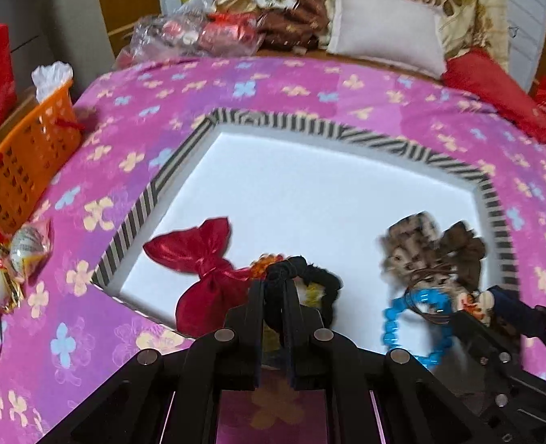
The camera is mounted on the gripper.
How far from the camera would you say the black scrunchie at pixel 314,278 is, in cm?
16.4
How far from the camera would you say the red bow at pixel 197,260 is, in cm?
17.0
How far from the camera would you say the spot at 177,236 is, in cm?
18.1
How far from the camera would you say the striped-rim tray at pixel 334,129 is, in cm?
24.5
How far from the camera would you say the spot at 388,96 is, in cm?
36.1
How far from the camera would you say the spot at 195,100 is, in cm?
36.9
